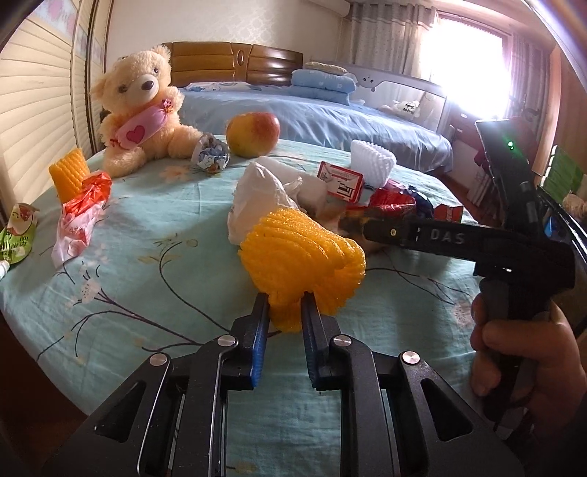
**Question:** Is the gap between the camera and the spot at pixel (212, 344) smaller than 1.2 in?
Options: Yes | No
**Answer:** No

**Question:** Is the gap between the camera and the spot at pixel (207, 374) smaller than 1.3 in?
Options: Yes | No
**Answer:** No

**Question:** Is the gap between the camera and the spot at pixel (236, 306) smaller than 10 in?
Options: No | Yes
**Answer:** Yes

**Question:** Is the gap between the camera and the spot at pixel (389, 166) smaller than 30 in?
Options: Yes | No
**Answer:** Yes

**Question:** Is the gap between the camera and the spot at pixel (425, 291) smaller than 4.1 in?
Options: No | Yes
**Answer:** No

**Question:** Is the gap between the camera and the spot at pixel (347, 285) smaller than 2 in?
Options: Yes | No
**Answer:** No

